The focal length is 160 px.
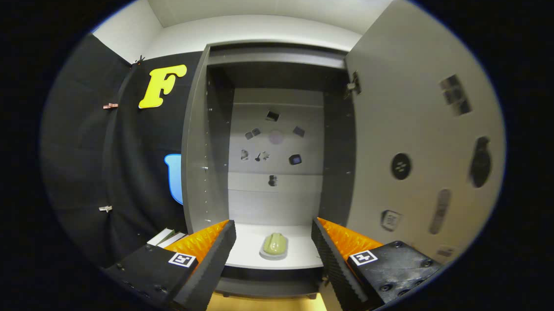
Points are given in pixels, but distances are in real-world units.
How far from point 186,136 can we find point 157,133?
0.574 m

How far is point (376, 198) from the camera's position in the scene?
0.761ft

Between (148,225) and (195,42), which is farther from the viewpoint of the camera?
(195,42)

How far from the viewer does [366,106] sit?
277 millimetres

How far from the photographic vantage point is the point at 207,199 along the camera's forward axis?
0.377m

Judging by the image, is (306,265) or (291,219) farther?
(291,219)

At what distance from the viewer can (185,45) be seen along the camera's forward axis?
739mm

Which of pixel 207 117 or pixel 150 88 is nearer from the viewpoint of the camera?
pixel 207 117

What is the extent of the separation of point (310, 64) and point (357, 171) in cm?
30.1

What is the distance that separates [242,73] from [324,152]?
1.376ft

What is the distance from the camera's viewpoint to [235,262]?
0.299 m

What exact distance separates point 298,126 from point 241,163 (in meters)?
0.265

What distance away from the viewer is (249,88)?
584 millimetres

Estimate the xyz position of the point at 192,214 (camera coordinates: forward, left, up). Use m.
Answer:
(0.285, 0.178, -0.143)

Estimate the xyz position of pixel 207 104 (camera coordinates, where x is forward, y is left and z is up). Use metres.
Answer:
(0.363, 0.176, 0.147)

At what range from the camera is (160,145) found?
0.653 m

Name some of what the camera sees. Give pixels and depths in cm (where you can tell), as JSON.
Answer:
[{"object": "small dish", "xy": [274, 246], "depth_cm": 36.1}, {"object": "cabinet door", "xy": [418, 133]}]

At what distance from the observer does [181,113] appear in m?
0.675
